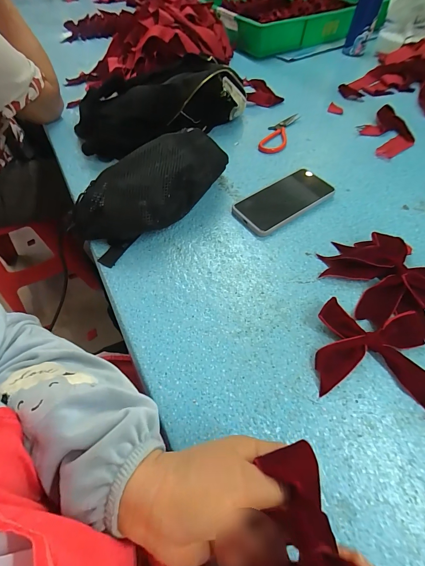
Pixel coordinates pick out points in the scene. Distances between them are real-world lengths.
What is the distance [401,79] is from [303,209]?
0.536 m

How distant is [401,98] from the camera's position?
2.086 feet

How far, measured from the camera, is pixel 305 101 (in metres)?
0.619

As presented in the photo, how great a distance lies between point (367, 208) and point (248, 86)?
483 mm

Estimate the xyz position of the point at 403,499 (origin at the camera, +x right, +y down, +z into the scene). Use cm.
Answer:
(16.2, 18.4, 25.7)

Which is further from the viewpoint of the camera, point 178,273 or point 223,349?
point 178,273

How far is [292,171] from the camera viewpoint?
19.12 inches

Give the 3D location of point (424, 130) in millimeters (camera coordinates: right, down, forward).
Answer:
(425, -309, 560)

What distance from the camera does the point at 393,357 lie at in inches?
12.34

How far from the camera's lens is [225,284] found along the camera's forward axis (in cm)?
37.2

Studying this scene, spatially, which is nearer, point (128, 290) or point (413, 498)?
point (413, 498)

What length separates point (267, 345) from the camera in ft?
1.078

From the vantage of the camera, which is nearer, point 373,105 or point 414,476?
point 414,476

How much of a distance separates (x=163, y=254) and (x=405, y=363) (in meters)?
0.315

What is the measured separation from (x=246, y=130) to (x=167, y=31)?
1.012 feet

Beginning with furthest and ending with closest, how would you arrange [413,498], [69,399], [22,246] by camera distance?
[22,246] > [413,498] > [69,399]

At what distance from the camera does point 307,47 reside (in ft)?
2.661

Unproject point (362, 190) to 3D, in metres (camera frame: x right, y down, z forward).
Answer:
(0.252, -0.158, 0.472)

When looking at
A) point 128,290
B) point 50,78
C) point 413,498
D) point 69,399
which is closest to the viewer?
point 69,399

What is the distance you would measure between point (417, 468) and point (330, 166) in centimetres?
44.4

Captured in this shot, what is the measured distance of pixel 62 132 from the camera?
575 millimetres

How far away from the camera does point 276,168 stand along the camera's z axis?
1.647 ft

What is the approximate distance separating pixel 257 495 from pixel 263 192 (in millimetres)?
393
